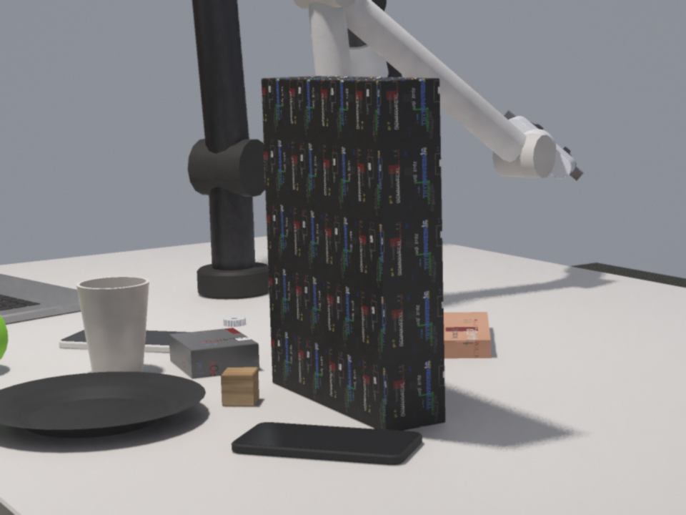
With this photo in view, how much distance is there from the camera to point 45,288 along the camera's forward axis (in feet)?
6.03

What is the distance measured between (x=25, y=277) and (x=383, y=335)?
0.98 metres

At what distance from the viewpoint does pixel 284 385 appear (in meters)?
1.32

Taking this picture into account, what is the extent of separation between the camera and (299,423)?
1200mm

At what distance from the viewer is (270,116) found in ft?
4.23

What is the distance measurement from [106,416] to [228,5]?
0.69 meters

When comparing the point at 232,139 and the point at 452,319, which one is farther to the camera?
the point at 232,139

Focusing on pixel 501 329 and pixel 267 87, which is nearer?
pixel 267 87

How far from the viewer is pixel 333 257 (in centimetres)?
120.9

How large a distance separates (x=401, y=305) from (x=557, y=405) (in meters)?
0.19

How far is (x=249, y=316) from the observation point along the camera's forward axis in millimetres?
1673

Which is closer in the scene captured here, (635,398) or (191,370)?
(635,398)

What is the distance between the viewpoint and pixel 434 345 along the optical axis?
1172 mm

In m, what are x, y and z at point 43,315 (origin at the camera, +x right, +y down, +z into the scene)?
(-0.364, 0.071, 1.696)

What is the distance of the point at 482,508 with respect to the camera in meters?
0.97

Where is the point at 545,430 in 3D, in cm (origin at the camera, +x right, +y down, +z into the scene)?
(16.8, 14.3, 115.5)

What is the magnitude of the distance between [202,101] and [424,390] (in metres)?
0.72
